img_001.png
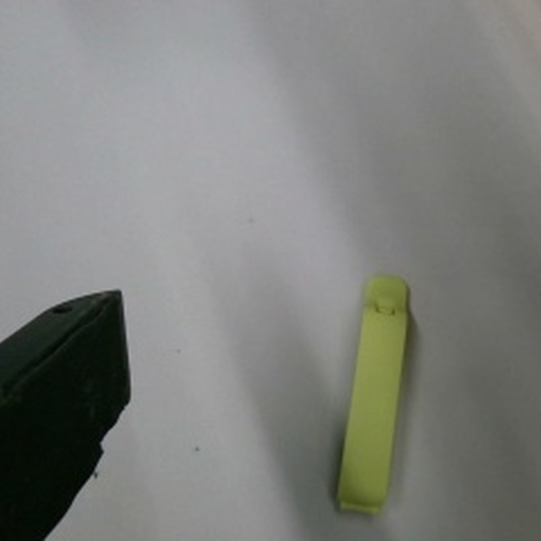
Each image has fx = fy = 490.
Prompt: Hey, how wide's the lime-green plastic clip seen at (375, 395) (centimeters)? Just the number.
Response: 1.3

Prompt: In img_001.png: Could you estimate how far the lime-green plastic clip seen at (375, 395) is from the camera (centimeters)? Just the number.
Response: 13.6

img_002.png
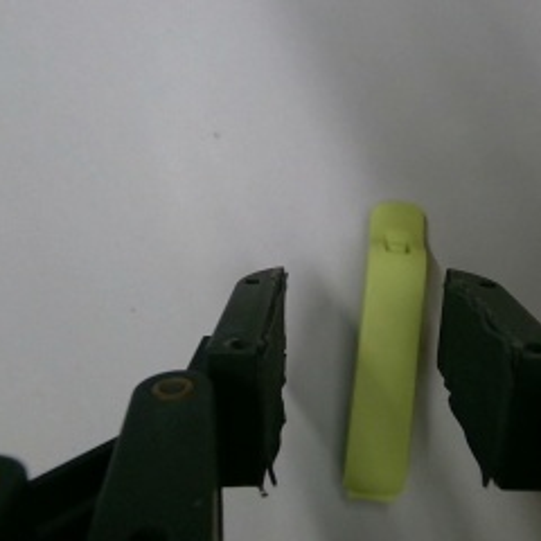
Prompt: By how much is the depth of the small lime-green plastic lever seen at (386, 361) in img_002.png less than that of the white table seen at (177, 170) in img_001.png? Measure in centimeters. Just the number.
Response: 6.4

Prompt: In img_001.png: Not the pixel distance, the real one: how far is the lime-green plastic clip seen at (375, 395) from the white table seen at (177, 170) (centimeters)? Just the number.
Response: 10.1

